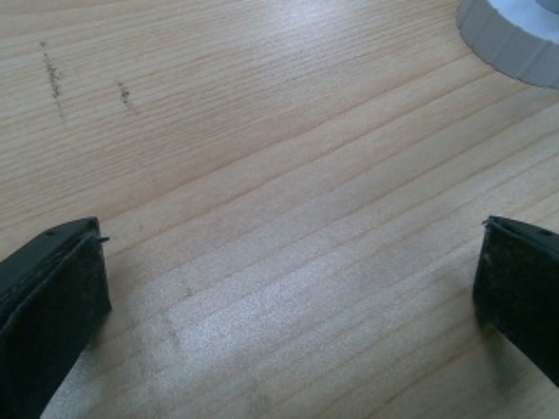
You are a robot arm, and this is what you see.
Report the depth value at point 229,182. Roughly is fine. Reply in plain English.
About 110 millimetres from the camera.
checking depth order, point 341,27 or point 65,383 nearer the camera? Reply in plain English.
Point 65,383 is nearer the lens.
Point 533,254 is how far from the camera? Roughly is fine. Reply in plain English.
Estimated at 75 millimetres.
